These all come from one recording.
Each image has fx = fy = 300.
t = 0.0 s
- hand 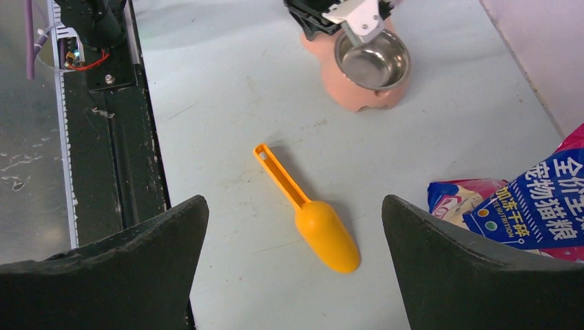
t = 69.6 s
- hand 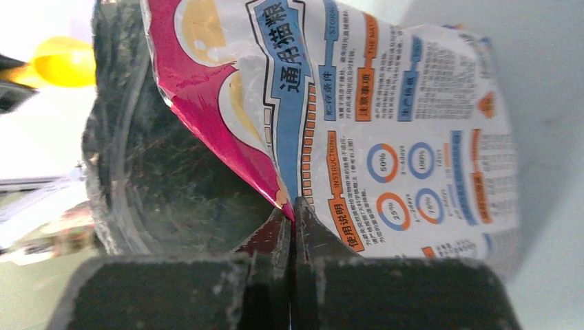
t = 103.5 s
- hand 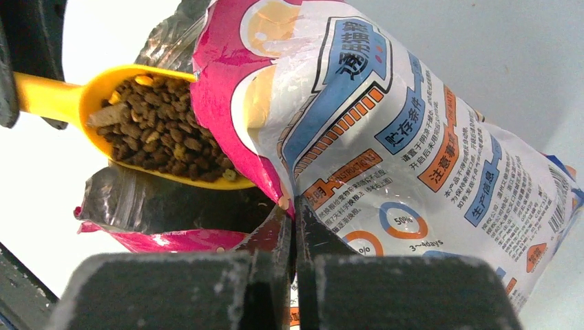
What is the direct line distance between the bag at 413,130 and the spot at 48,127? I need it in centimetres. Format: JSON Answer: {"answer_cm": 44.0}
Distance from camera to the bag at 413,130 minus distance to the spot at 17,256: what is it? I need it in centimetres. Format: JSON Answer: {"answer_cm": -24.2}
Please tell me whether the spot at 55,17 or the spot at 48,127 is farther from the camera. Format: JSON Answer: {"answer": "spot at 48,127"}
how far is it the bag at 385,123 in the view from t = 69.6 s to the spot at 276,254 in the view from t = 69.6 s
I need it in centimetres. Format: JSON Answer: {"answer_cm": 14.9}
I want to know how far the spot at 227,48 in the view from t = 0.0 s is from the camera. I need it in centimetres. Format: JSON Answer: {"answer_cm": 52.7}
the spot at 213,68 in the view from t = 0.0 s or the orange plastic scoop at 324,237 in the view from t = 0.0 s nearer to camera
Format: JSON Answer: {"answer": "orange plastic scoop at 324,237 in the view from t = 0.0 s"}
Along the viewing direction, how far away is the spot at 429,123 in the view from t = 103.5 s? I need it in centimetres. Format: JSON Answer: {"answer_cm": 13.9}
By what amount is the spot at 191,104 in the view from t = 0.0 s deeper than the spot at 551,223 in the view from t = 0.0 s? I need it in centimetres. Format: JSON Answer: {"answer_cm": 20.1}
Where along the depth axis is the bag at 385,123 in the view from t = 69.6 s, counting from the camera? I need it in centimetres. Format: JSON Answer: {"answer_cm": 20.1}
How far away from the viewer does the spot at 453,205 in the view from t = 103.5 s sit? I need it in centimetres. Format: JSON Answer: {"answer_cm": 15.3}
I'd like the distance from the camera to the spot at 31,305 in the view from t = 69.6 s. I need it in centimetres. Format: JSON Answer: {"answer_cm": 126.3}
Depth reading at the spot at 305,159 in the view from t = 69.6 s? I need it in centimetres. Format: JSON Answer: {"answer_cm": 16.0}
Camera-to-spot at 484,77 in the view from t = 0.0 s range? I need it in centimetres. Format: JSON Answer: {"answer_cm": 57.8}
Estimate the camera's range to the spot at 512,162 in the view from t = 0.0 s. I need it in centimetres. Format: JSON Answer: {"answer_cm": 52.5}
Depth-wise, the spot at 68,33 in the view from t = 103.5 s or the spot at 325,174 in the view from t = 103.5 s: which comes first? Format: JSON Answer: {"answer": "spot at 325,174 in the view from t = 103.5 s"}
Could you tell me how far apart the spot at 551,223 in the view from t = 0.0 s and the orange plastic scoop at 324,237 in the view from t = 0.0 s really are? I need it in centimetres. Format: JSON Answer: {"answer_cm": 24.9}
